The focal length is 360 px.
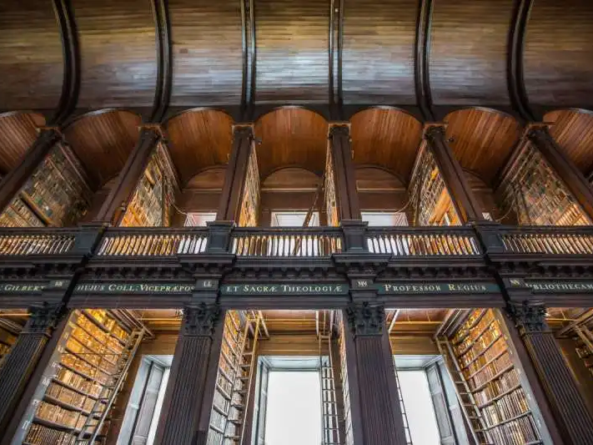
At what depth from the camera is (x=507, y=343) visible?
5989 mm

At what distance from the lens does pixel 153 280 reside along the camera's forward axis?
6631 millimetres

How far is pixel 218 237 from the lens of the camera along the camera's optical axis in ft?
23.2

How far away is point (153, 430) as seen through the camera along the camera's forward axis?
826 centimetres

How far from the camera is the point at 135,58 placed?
952 centimetres

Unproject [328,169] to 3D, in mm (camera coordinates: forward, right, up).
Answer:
(9543, 841, 1397)

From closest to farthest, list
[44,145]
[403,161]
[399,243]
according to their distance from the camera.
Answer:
[399,243], [44,145], [403,161]

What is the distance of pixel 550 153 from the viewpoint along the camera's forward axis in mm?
8491

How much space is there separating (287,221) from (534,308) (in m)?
6.58

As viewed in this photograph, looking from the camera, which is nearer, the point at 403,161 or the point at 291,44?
the point at 291,44

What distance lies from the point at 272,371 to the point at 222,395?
298 centimetres

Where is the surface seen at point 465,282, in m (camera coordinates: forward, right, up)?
(6.54, 3.08, -1.10)

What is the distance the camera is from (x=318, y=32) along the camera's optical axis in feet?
30.7

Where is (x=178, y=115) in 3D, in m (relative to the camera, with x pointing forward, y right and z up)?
(9.69, -3.19, 2.89)

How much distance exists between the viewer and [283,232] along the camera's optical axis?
7.39 m

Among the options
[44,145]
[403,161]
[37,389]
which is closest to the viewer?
[37,389]

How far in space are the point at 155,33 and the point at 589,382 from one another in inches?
513

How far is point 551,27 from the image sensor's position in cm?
942

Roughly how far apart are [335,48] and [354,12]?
0.94 m

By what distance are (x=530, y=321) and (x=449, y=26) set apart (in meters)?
7.53

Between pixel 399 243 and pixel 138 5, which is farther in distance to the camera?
pixel 138 5

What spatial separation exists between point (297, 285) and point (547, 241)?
5.01 meters

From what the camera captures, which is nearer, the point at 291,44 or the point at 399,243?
the point at 399,243
